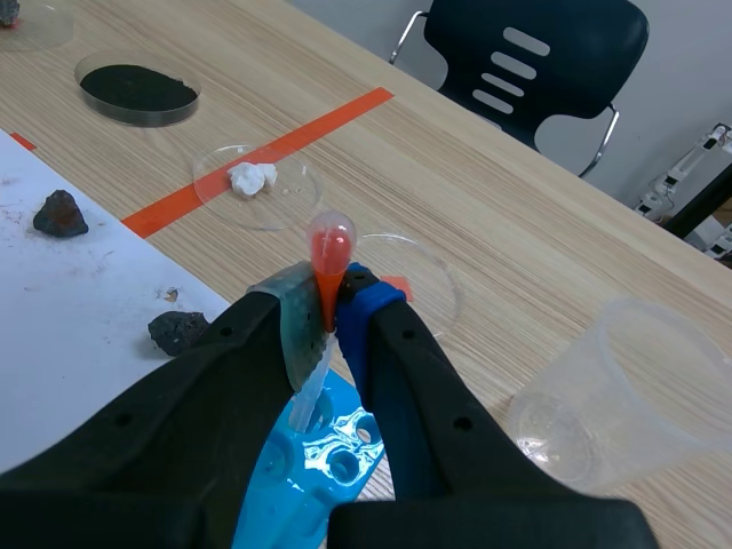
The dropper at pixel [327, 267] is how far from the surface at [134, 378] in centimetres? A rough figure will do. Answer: 16
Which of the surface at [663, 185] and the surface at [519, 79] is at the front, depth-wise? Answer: surface at [519, 79]
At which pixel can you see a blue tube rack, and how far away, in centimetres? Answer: [310, 458], 15 cm
